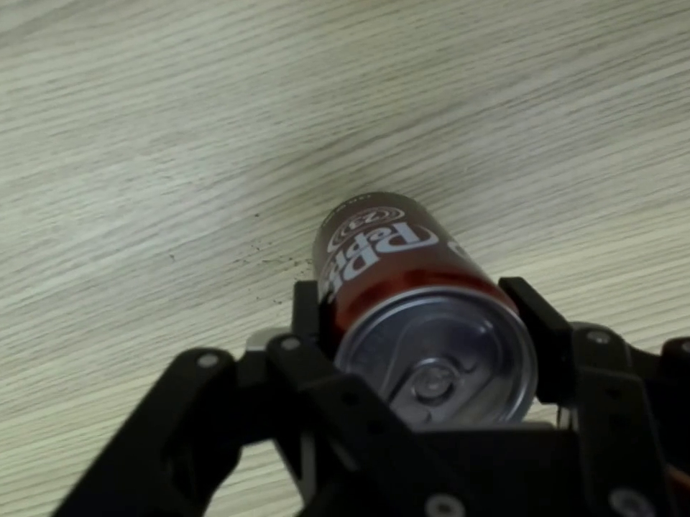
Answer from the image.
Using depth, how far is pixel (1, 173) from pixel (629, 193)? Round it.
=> around 27 cm
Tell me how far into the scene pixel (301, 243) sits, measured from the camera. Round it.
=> around 24 cm
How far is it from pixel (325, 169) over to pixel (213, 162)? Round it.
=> around 5 cm
